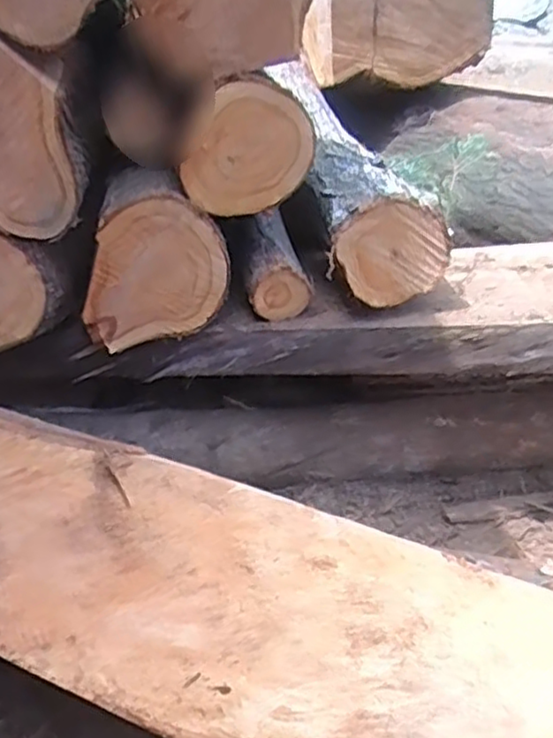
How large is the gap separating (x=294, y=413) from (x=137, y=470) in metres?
0.650

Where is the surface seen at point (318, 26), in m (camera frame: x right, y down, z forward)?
(0.105, -0.853, 1.782)

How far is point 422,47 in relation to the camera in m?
1.614

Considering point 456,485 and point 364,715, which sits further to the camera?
point 456,485

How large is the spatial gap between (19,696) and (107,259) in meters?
0.718

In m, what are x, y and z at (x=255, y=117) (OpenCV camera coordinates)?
(-0.031, -0.383, 1.088)

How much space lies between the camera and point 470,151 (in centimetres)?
126.6

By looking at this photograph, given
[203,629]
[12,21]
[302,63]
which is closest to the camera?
[203,629]

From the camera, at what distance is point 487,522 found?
1.317 meters

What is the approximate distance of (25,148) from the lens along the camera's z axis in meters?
1.074

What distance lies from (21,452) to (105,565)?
0.203 m

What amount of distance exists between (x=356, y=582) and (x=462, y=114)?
124.8 centimetres

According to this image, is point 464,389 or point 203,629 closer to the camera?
point 203,629

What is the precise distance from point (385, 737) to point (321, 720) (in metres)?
0.064

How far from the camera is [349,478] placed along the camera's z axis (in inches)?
55.31

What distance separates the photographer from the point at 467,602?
0.699 meters

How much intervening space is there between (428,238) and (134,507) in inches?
23.92

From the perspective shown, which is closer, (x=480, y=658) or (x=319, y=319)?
(x=480, y=658)

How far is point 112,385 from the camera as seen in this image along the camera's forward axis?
5.103 ft

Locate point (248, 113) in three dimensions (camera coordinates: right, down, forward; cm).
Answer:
(-4.2, -39.0, 108.7)

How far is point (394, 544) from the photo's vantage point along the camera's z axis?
2.445 feet

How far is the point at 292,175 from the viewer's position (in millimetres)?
1133

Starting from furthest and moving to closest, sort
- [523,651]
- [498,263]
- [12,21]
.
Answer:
[498,263]
[12,21]
[523,651]
